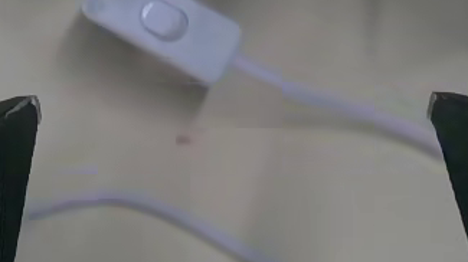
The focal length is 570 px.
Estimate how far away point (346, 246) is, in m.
0.19
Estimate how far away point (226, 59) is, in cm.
21.6
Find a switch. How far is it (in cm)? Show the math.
Location: (166, 22)
Edges: (142, 7), (184, 32)
Apparent span = √((184 − 142)² + (32 − 7)²) = 49 px
Actual span ≈ 1.8 cm
Distance from the camera = focal length × actual span / apparent span = 570 × 1.8 / 49 = 20.9 cm
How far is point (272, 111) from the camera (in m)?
0.23
